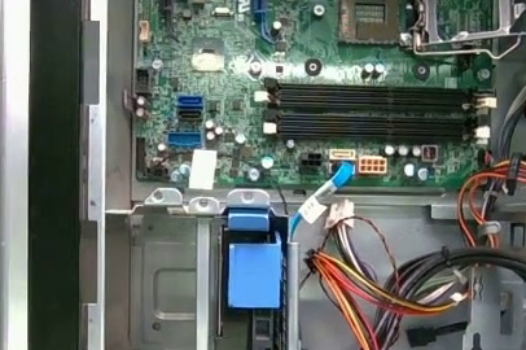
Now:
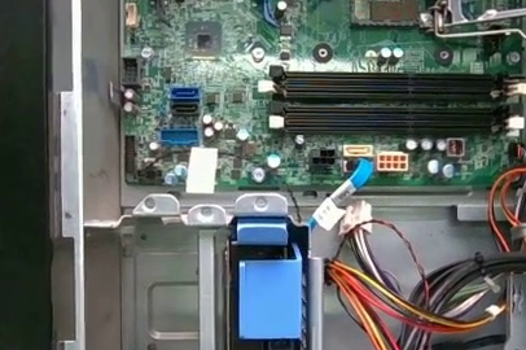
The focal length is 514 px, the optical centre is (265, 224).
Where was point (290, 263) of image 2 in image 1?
[272, 247]
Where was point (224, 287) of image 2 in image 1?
[217, 270]
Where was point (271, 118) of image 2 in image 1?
[265, 124]
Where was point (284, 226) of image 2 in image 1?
[266, 216]
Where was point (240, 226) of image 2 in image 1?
[230, 215]
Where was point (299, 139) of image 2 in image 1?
[290, 143]
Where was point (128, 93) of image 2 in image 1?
[140, 100]
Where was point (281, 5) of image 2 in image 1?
[277, 25]
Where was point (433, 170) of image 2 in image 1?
[409, 173]
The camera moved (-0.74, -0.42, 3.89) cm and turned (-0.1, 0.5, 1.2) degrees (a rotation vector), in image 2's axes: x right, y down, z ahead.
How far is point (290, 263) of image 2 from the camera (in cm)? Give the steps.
Same point in image 1: (272, 247)
Lens distortion: small
With the camera's turn undone = (272, 247) rotated by (0.1, -0.5, -1.2) degrees = (268, 246)
Shift in x = 268 - 290 = -22 px
Pixels from centre = 268 - 265 = 3 px
Depth = (focal length * move right - pixels from centre * move ahead) / shift = (514 * (-0.74) - 3 * 3.89) / (-22) = (-380.36 - 11.67) / (-22) = -392.03 / (-22) = 17.8 cm
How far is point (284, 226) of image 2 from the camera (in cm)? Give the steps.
Same point in image 1: (266, 216)
Lens distortion: small
With the camera's turn undone = (266, 216) rotated by (0.1, -0.5, -1.2) degrees = (261, 215)
Shift in x = 261 - 284 = -23 px
Pixels from centre = 261 - 265 = -4 px
Depth = (focal length * move right - pixels from centre * move ahead) / shift = (514 * (-0.74) - (-4) * 3.89) / (-23) = (-380.36 - (-15.56)) / (-23) = -364.8 / (-23) = 15.9 cm
